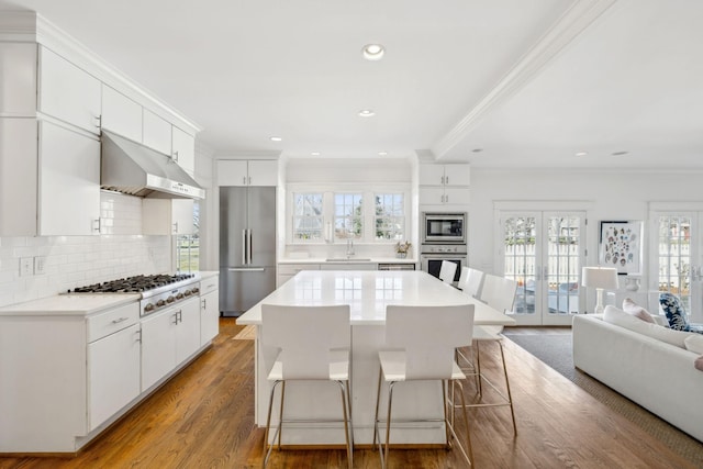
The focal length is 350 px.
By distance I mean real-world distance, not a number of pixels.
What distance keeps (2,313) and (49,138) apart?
3.54ft

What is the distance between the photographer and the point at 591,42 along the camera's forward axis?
6.44 feet

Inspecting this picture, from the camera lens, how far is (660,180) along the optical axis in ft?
18.5

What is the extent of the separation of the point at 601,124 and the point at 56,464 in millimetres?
4997

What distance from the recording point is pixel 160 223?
3.52m

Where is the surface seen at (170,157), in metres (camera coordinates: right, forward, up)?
(-1.85, 3.56, 0.79)

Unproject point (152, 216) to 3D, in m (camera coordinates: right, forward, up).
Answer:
(-2.02, 3.51, 0.18)

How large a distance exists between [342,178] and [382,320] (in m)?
4.37

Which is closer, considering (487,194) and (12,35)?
(12,35)

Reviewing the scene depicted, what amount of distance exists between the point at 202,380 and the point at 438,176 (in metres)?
4.03

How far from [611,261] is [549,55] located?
467 cm

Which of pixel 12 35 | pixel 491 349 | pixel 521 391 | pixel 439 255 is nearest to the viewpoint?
pixel 12 35

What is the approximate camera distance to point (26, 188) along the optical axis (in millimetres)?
2102

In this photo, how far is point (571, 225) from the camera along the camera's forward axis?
559 centimetres

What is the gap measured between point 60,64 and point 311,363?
248 cm

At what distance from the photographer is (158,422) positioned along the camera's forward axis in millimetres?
2449

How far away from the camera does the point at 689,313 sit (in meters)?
5.46

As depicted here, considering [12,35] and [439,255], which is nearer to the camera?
[12,35]

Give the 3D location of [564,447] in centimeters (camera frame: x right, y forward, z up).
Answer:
(133, 217, -134)

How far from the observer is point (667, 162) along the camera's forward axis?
199 inches

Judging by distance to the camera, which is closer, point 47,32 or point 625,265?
point 47,32

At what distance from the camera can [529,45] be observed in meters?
2.28

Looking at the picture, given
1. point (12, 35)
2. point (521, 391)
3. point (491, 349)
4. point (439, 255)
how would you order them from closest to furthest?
point (12, 35), point (521, 391), point (491, 349), point (439, 255)
